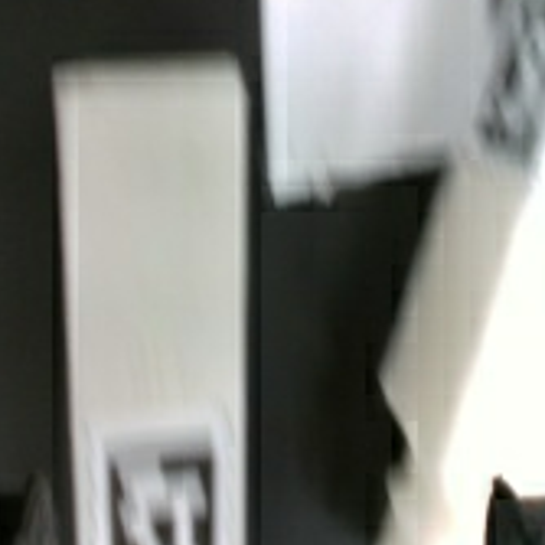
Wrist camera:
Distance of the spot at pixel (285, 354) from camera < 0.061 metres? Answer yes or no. No
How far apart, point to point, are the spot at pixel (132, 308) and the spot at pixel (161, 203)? 0.012 metres
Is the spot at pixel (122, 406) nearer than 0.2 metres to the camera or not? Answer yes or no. Yes
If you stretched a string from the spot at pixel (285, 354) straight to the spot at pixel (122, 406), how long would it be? 0.046 metres
